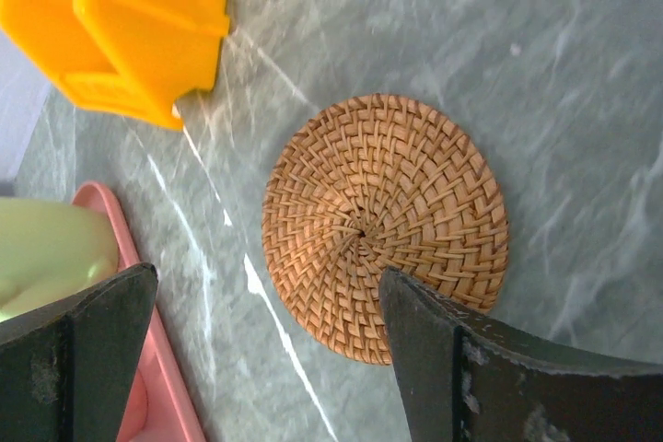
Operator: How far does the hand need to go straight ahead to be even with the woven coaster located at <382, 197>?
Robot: 0.019 m.
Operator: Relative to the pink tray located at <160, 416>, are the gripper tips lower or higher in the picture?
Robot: Higher.
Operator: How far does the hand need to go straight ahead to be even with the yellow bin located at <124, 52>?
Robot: 0.083 m.
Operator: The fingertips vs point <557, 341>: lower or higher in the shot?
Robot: Higher.
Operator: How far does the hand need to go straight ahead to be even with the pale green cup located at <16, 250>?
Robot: 0.054 m.
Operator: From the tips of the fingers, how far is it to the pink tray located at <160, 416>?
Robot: 0.179 m.
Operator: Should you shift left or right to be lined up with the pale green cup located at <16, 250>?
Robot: Left.
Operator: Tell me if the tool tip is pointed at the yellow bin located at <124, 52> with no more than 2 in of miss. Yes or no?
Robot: No.
